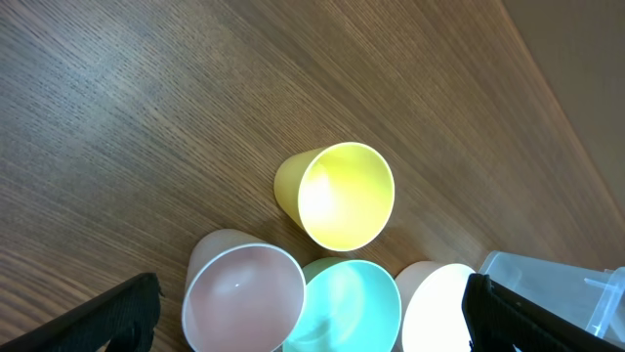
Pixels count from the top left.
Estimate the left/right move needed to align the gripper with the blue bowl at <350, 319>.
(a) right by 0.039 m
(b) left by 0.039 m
(a) right by 0.039 m

